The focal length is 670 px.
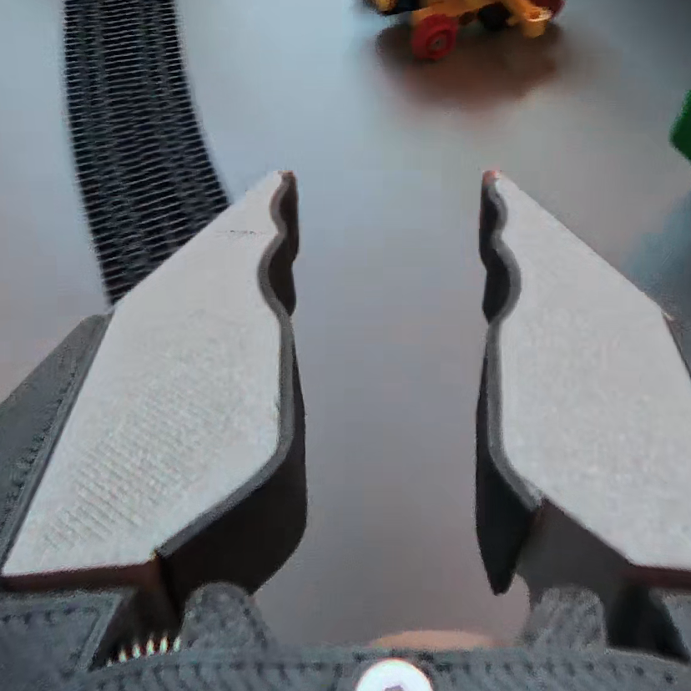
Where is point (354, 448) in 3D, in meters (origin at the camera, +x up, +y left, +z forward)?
(-0.024, -0.003, 0.178)

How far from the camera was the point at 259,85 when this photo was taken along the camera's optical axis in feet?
0.76

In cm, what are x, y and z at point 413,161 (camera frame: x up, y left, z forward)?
(6.4, -2.4, 21.7)

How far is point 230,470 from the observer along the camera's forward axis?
76 millimetres

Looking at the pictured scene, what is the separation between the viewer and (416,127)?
0.733ft

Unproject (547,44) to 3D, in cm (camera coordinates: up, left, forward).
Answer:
(11.8, -7.9, 24.1)

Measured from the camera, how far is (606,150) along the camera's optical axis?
0.22 m

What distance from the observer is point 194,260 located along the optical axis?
10.6 cm

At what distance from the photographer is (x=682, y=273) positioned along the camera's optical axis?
0.20 meters

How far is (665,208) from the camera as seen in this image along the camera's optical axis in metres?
0.21

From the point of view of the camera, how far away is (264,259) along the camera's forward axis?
10.6cm

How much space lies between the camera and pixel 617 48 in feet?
0.79
